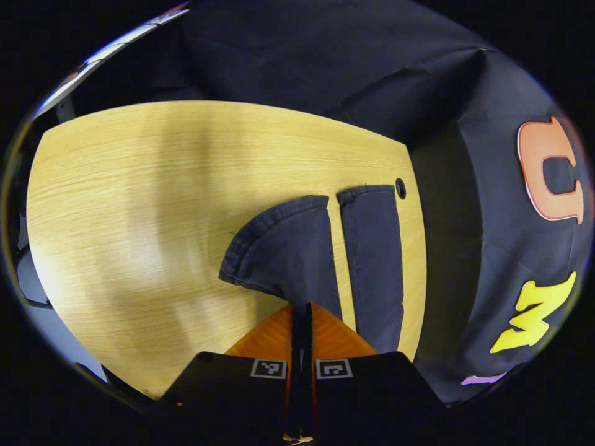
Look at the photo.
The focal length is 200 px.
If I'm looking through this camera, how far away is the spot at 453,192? Depth: 41.0 centimeters.
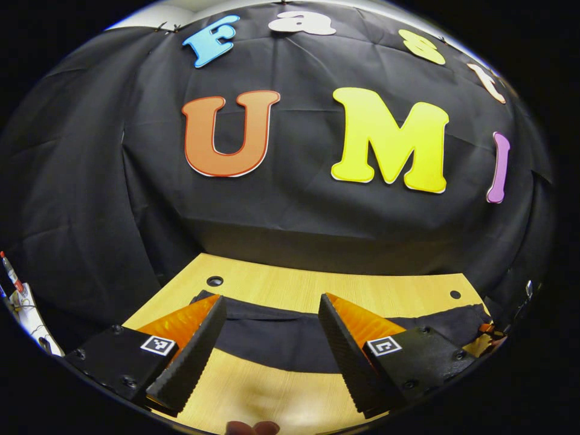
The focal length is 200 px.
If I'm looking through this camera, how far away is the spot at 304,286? Depth: 56.4 centimeters.
